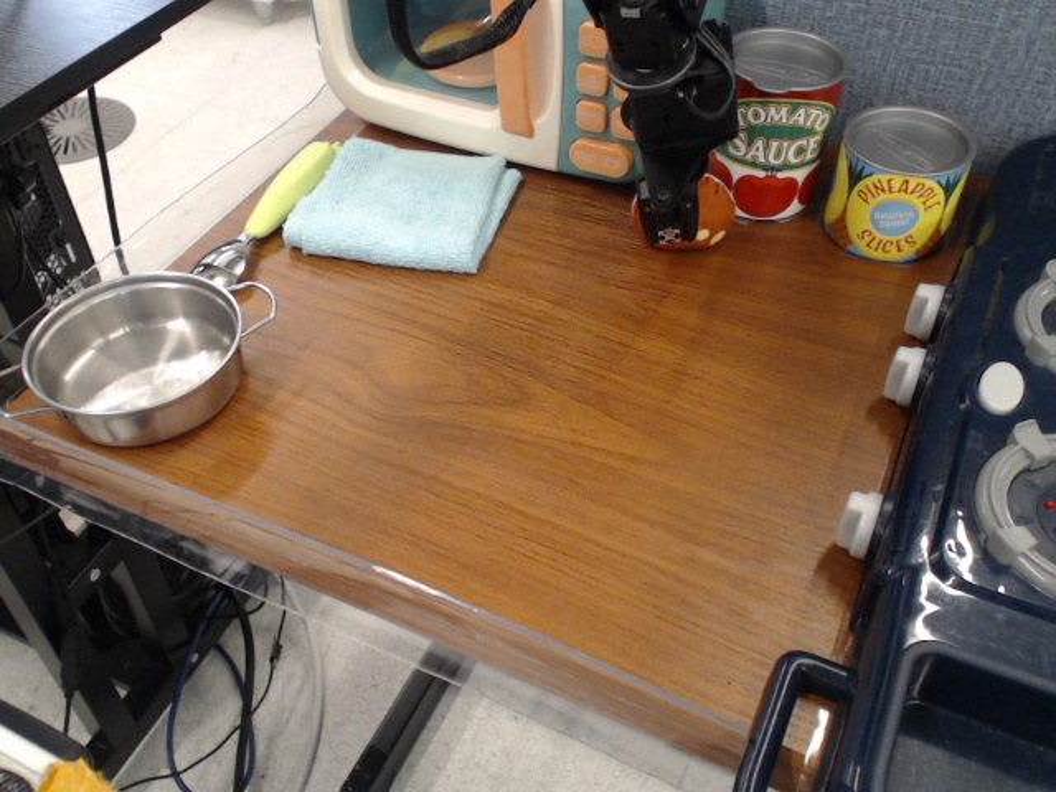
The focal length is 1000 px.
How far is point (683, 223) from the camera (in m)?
0.514
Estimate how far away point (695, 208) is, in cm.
48.7
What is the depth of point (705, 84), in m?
0.442
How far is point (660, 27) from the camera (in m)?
0.412
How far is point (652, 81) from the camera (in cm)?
43.8
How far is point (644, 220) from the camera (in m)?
0.497
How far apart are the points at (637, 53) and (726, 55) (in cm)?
4.0
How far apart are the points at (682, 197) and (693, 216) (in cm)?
1.6
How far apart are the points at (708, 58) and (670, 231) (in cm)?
8.3
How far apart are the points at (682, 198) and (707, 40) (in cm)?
7.3
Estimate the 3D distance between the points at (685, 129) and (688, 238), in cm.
7.2
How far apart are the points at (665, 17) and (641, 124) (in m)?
0.065
